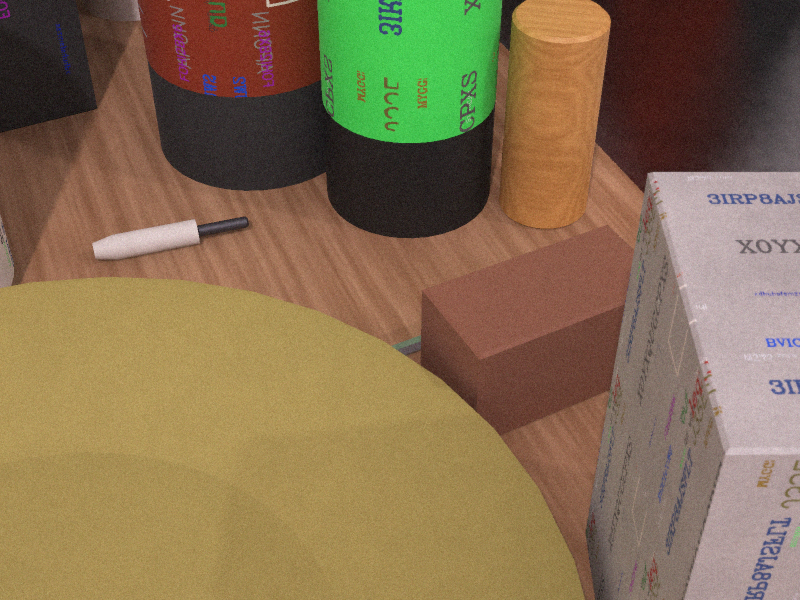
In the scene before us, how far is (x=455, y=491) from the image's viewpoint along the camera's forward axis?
1.006 ft

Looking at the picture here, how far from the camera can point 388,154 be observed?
1.276 ft

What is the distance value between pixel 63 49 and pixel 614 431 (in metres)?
0.281

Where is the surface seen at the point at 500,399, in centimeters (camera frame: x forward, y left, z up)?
(33.1, -2.8, -2.8)

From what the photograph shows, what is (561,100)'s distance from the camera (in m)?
0.379

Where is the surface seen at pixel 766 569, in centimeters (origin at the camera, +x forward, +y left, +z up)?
(20.2, -6.3, -4.6)

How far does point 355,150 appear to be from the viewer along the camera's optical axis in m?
0.394

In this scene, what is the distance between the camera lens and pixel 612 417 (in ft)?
0.906

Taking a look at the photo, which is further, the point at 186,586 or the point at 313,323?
the point at 313,323

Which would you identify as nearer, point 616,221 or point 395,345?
point 395,345

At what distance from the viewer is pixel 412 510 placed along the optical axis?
0.307m

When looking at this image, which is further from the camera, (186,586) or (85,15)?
(85,15)

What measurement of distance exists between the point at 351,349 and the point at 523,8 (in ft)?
0.417

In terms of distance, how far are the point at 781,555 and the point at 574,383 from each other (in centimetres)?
14.7

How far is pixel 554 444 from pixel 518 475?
0.129 ft

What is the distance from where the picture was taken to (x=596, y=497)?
298 millimetres

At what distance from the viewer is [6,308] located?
1.162ft
